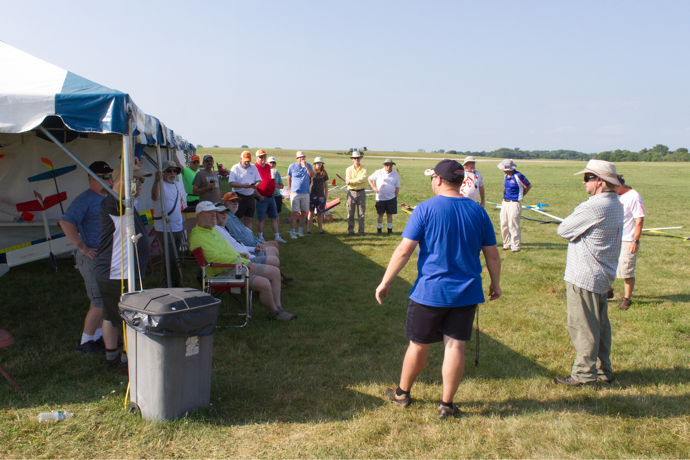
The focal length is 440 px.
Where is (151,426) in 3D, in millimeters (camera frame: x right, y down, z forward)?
(-1241, 1265, 2820)

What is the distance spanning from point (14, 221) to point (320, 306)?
4.70 meters

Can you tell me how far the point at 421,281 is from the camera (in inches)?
114

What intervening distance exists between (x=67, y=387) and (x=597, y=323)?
159 inches

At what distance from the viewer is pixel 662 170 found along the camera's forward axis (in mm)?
46312

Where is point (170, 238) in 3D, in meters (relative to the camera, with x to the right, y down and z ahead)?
(-2.33, 0.11, 5.86)

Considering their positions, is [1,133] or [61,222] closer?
[61,222]

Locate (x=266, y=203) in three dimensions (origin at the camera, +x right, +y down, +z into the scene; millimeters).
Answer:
(-1489, -510, 8352)

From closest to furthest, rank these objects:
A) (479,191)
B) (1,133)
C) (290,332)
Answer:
(290,332) → (1,133) → (479,191)

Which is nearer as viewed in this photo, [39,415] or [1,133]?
[39,415]

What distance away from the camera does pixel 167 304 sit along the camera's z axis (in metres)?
2.71

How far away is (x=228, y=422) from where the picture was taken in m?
2.97

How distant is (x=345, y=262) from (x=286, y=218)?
451 centimetres

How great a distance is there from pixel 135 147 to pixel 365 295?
326cm

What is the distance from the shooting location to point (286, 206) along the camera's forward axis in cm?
1418

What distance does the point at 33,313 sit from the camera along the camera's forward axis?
471 cm

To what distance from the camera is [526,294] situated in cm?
595

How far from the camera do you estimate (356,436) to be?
2869 millimetres

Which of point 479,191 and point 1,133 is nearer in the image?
point 1,133

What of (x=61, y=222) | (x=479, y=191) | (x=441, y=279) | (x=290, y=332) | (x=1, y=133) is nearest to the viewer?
(x=441, y=279)

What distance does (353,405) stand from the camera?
3.23 m

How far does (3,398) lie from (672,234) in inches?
517

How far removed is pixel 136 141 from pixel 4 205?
3.34 meters
